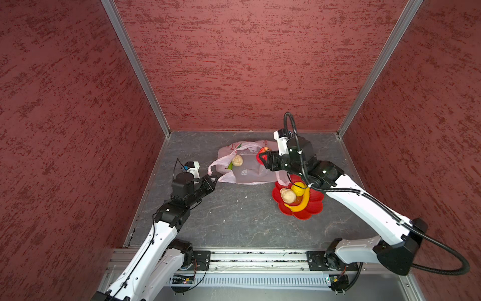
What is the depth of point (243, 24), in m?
0.77
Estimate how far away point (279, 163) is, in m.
0.62
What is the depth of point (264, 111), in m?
1.13
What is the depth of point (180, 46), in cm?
84.3
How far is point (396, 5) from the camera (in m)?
0.73
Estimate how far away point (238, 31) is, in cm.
79.3
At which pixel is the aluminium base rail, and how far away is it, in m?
(220, 260), 0.768 m
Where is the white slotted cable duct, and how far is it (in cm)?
(322, 279), 72.3 cm
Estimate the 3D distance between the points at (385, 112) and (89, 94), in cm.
126.5
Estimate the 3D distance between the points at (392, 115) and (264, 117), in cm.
65.2
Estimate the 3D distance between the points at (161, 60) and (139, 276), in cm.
89.4
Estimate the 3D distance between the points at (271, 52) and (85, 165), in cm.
87.9
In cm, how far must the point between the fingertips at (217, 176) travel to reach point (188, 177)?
20.2
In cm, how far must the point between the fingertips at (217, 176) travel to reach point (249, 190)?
25.6
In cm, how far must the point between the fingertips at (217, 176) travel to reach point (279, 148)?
30.9
